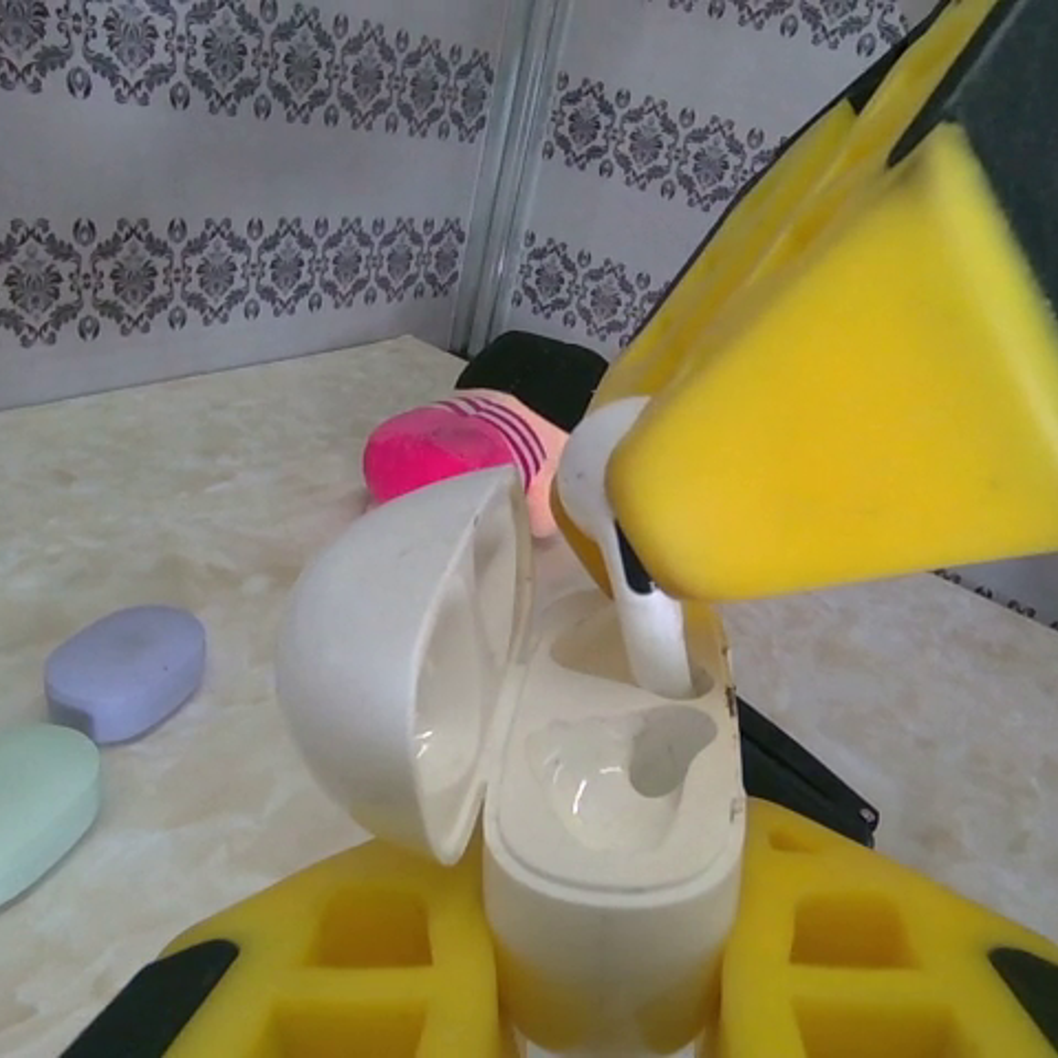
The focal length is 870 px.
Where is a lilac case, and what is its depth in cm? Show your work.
Pixel: (124, 673)
Opposite edges: (95, 623), (162, 724)
Apparent size = √((162 - 95)² + (724 - 623)²) = 121 px
Actual size ≈ 4.5 cm
Depth = focal length · actual size / apparent size = 870 · 4.5 / 121 = 32.4 cm
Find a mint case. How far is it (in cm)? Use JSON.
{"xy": [1, 818], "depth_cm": 24.3}
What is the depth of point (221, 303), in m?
0.587
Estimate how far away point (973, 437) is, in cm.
6.4
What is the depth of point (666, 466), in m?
0.072
